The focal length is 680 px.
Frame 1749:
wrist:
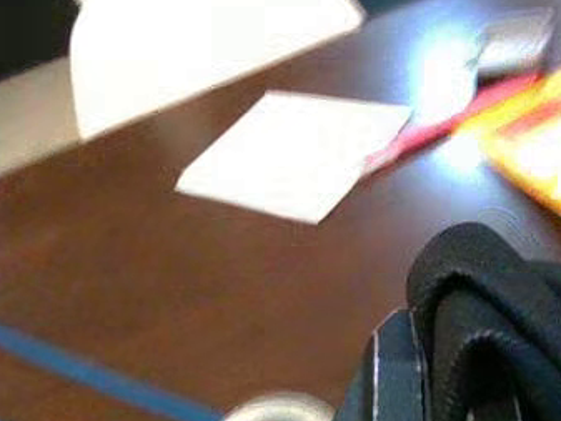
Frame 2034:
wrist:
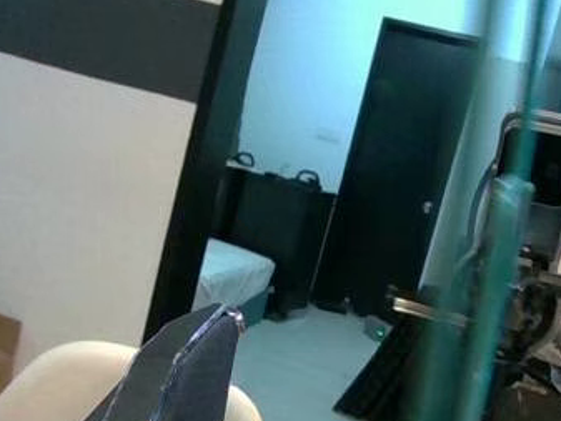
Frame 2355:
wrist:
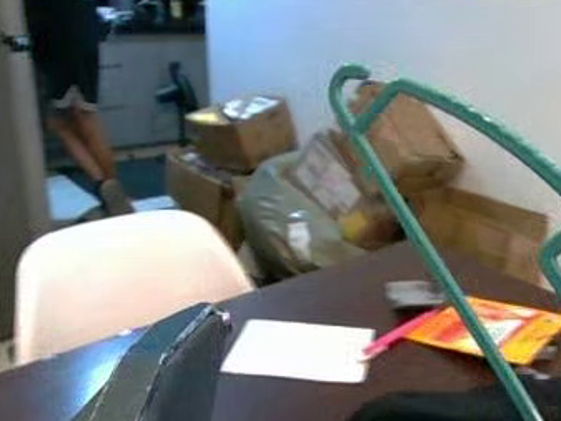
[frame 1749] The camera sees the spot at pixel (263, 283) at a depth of 0.38 metres.
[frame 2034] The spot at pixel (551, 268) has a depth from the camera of 0.36 metres.
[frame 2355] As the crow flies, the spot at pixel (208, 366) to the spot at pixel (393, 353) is 0.59 metres.
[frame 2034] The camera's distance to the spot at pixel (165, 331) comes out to 0.09 metres.
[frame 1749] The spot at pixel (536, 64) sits 0.42 metres from the camera.
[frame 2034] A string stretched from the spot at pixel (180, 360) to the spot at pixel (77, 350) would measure 0.67 metres.
